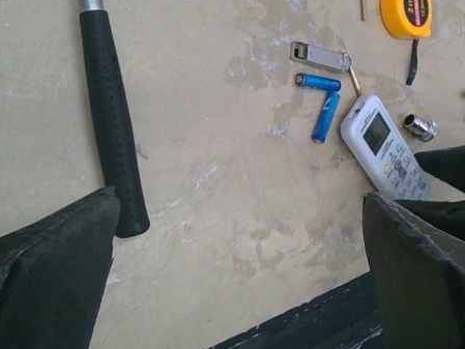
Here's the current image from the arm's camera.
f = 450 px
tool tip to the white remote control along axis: 16 cm
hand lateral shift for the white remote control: right: 10 cm
